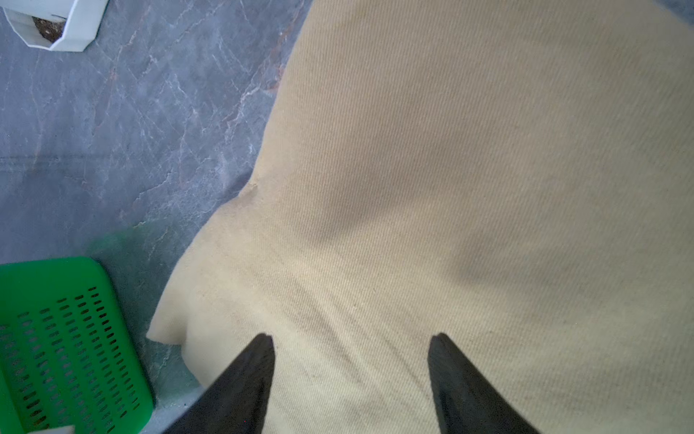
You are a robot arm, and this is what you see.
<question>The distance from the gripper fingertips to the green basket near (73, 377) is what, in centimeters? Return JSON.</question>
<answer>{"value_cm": 30.3}</answer>
